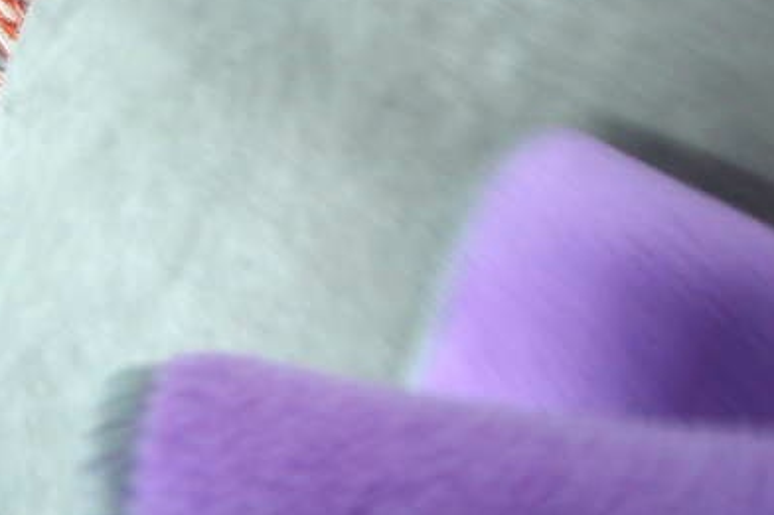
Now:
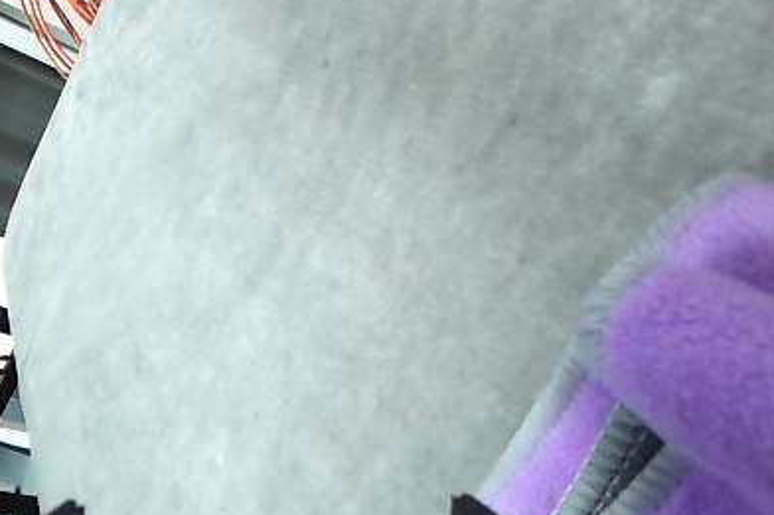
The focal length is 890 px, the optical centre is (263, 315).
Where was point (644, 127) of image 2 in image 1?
[493, 97]
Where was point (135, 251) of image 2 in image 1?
[67, 253]
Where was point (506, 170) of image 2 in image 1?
[385, 145]
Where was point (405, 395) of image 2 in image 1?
[310, 354]
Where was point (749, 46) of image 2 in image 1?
[570, 20]
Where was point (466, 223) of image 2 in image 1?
[354, 196]
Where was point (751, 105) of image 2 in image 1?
[573, 71]
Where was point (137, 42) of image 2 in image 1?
[59, 55]
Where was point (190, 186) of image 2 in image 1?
[114, 186]
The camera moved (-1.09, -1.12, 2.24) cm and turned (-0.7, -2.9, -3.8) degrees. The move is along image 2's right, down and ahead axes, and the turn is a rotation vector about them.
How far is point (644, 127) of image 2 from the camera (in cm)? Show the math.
Same point in image 1: (493, 97)
Lens distortion: small
Corrected for the turn = (493, 97) rotated by (0.7, 2.9, 3.8) degrees = (557, 100)
Shift in x = 557 - 644 = -87 px
Pixels from centre = 557 - 263 = 294 px
Depth = (focal length * move right - pixels from centre * move ahead) / shift = (890 * (-1.09) - 294 * 2.24) / (-87) = (-970.1 - 658.56) / (-87) = -1628.66 / (-87) = 18.7 cm
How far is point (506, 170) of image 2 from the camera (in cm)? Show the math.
Same point in image 1: (385, 145)
Lens distortion: small
Corrected for the turn = (385, 145) rotated by (0.7, 2.9, 3.8) degrees = (443, 142)
Shift in x = 443 - 506 = -63 px
Pixels from centre = 443 - 263 = 180 px
Depth = (focal length * move right - pixels from centre * move ahead) / shift = (890 * (-1.09) - 180 * 2.24) / (-63) = (-970.1 - 403.2) / (-63) = -1373.3 / (-63) = 21.8 cm
